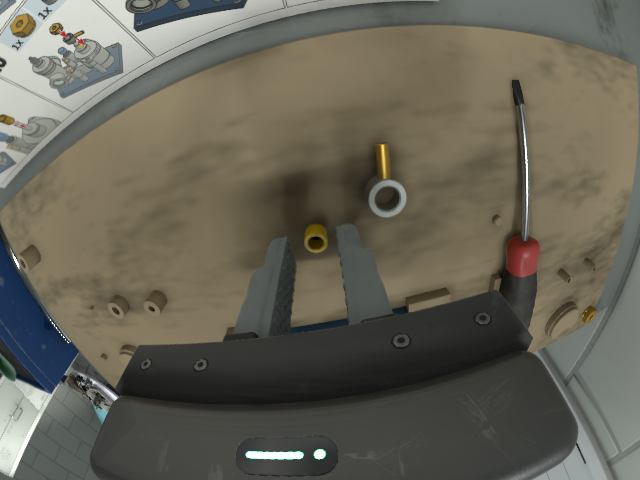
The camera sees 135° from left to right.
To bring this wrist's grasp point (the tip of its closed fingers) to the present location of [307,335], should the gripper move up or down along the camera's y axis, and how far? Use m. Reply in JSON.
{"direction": "down", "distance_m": 0.020}

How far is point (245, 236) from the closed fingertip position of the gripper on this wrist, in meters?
0.048

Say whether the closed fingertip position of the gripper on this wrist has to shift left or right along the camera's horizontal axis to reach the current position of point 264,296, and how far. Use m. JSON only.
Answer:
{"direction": "left", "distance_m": 0.019}

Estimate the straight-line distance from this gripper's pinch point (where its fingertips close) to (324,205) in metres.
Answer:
0.025

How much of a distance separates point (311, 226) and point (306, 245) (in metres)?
0.013

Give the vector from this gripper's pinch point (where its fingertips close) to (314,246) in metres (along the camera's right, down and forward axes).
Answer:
(-0.001, 0.000, 0.009)

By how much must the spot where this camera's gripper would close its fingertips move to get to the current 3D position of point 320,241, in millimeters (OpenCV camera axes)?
(3, -3, 13)

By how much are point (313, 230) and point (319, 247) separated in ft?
0.036

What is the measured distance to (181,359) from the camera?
6.3cm

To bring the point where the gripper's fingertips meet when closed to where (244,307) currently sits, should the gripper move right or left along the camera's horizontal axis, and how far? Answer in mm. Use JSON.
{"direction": "left", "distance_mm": 27}

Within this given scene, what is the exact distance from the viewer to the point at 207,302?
0.636 feet

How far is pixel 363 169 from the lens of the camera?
0.490 feet

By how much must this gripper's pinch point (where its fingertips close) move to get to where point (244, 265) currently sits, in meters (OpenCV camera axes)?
(-0.049, 0.014, 0.025)

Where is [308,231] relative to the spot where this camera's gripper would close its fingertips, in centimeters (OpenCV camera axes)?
(-0.4, -0.9, 0.6)

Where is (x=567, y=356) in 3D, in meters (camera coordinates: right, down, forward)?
(0.514, 0.242, 0.358)

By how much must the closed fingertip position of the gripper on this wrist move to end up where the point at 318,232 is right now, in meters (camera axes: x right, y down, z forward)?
(0.002, -0.008, 0.002)

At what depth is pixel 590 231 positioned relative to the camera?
0.558 ft

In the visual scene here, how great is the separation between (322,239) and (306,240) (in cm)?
1.3

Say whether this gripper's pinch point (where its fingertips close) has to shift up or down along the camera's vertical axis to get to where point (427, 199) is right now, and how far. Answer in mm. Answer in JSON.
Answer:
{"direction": "up", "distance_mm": 29}

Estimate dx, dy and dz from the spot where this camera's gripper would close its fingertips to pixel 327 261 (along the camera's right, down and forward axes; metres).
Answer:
(0.007, 0.010, 0.025)
